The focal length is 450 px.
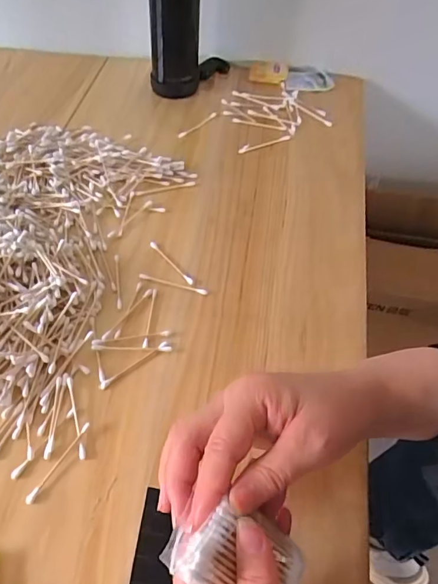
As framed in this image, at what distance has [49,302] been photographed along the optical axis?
1.283ft

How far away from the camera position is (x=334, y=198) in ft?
1.813

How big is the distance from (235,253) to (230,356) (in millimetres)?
130

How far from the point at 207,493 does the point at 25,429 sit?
18.4 cm

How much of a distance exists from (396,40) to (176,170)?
32.1 centimetres

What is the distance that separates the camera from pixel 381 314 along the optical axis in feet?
2.549

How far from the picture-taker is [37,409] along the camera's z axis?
0.349m

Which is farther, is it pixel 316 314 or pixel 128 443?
pixel 316 314

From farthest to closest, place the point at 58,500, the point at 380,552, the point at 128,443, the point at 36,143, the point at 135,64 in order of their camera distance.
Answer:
the point at 135,64, the point at 380,552, the point at 36,143, the point at 128,443, the point at 58,500

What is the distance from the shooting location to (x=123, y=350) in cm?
39.4

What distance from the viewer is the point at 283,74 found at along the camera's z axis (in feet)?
2.434

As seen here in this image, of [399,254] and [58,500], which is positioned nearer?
[58,500]

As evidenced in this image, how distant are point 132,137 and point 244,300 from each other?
0.305 metres

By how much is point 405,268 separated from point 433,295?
0.062m

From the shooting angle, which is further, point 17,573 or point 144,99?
point 144,99

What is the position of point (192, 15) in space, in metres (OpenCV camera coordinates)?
(-0.047, -0.393, 0.729)

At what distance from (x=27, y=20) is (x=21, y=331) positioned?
0.853 m

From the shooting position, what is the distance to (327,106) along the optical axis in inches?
27.45

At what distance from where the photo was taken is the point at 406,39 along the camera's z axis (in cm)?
64.9

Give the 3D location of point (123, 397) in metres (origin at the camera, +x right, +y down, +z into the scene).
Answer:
(-0.082, 0.091, 0.366)

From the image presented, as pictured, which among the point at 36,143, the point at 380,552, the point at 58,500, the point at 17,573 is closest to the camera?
the point at 17,573

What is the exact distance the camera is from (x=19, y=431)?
13.15 inches

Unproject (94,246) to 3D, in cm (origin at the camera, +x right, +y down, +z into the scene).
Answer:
(-13.5, -4.5, 48.3)
